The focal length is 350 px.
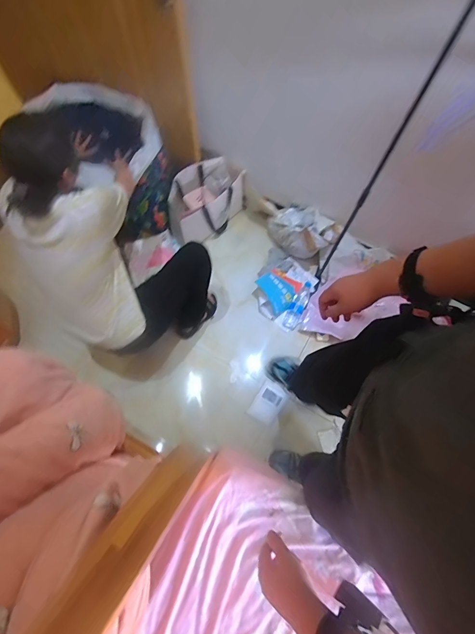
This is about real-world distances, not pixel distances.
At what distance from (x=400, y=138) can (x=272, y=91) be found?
49.2cm

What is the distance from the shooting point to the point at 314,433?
144.2 cm

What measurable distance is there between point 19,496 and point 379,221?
5.649 feet

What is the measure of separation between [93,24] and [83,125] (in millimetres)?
359

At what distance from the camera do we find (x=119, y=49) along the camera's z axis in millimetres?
1259

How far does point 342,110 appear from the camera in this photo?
4.195 feet

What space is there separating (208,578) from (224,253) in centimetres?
125.5

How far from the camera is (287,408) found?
1.47m

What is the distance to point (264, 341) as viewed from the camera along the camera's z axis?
1.57 metres

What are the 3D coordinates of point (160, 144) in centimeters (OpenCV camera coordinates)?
(-29.5, -65.8, 135.3)

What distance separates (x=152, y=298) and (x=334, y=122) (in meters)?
0.98

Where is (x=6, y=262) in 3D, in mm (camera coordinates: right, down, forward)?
(-982, -230, 1509)

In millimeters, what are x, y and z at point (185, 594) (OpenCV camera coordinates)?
(-135, 716, 918)

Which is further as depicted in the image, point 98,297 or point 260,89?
point 260,89

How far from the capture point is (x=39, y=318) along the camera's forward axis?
1.59 m

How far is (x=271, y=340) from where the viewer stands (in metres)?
1.56

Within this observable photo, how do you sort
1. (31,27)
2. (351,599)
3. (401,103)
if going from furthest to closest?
(31,27) → (401,103) → (351,599)

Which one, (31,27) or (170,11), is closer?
(170,11)

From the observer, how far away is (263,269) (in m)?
1.73

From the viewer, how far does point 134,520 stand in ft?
1.98

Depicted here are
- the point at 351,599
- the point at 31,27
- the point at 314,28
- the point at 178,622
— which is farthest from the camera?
the point at 31,27

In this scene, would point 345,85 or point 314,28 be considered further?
point 345,85

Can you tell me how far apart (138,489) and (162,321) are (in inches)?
36.40
